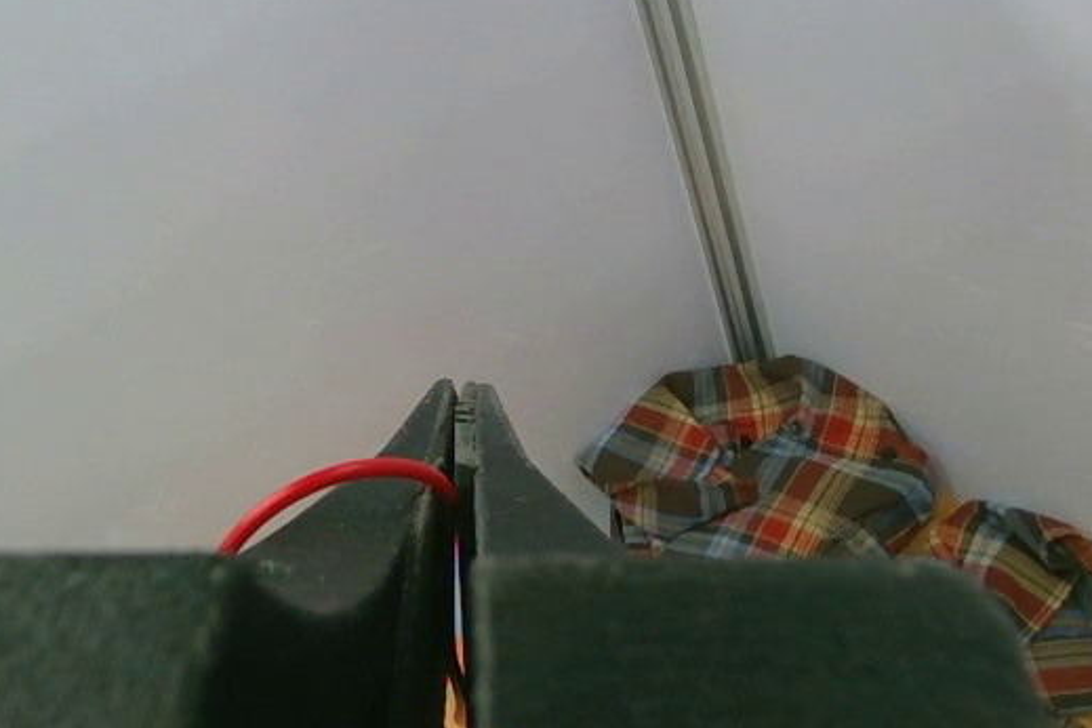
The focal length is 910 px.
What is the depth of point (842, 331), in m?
0.759
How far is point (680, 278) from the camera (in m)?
0.834
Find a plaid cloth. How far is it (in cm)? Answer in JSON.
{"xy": [760, 459], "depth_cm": 76.7}
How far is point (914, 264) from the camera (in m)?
0.638
